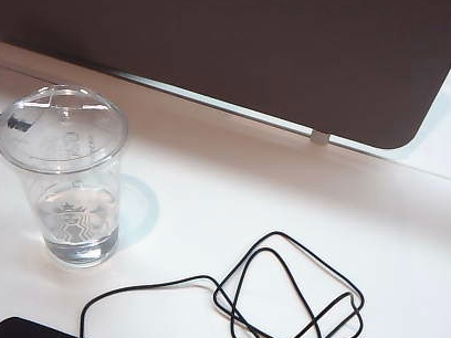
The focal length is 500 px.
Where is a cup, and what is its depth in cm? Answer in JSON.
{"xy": [61, 136], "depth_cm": 37.9}
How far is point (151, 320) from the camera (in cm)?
44.6
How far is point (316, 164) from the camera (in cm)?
60.7
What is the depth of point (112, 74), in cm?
67.1
